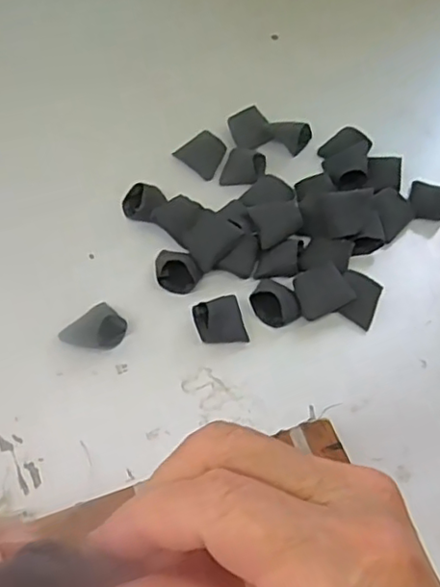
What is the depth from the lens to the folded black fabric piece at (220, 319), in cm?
46.0
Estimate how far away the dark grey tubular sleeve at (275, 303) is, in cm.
46.3
